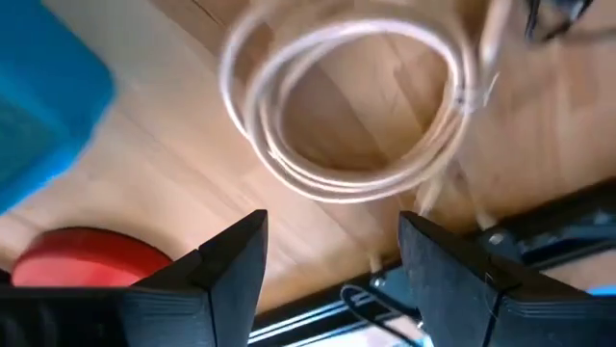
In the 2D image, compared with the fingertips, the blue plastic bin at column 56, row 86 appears higher.
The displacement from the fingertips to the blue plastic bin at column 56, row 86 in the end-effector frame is 0.129 m to the left, 0.046 m up and 0.052 m forward.
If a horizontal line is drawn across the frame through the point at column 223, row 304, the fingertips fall above it.
